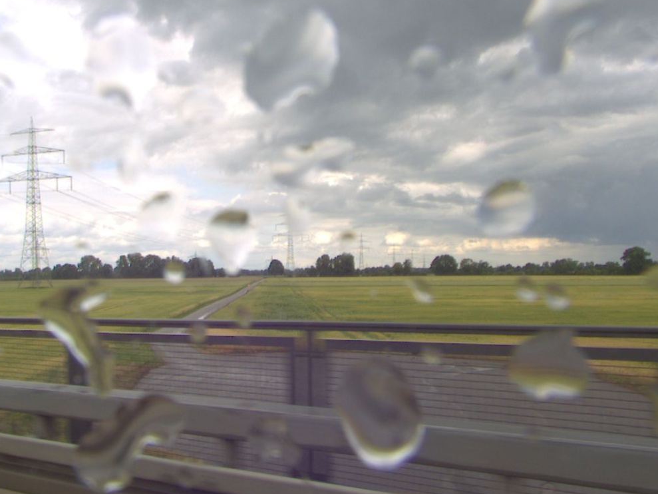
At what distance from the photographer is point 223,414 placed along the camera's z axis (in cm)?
2638

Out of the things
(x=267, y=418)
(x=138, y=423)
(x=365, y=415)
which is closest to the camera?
(x=138, y=423)

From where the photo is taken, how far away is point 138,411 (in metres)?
26.0

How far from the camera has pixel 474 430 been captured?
25.7 metres

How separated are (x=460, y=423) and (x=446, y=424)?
0.63m

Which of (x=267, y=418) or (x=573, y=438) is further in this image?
(x=267, y=418)

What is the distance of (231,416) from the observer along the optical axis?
26059 mm

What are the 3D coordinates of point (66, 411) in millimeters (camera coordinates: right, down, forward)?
(-10310, 6186, 24281)

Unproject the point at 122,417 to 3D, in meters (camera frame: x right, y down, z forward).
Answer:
(-8.18, 6.46, 24.62)

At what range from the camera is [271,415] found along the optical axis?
2692 centimetres

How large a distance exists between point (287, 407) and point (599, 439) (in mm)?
12218

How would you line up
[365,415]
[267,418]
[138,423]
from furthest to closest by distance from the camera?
[365,415]
[267,418]
[138,423]

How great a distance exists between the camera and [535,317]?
72.0 meters

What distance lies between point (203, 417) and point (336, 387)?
22.9 meters

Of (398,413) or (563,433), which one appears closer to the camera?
(563,433)

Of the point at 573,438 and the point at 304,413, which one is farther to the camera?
the point at 304,413

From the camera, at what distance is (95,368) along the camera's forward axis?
4.81m

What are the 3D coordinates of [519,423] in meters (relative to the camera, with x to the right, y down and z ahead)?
(7.42, 6.70, 26.62)

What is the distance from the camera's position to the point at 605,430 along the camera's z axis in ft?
83.4

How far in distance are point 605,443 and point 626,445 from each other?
63cm

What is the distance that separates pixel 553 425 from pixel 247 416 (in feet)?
39.0

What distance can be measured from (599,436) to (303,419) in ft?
35.7

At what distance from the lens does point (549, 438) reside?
80.1ft
